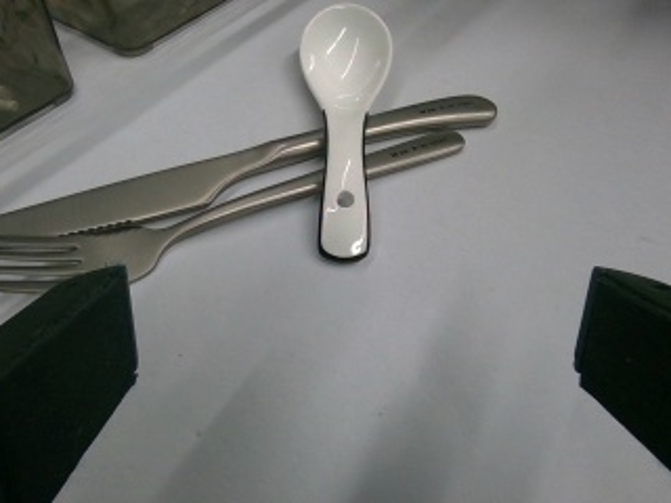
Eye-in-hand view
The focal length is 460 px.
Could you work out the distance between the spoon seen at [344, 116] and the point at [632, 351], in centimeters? Approximately 13.7 cm.
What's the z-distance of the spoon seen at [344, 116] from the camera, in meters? It's roughly 0.183 m from the lens.
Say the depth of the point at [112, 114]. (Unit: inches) I'd say 7.4 in.
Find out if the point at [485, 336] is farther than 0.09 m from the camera yes
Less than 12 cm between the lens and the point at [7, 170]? no
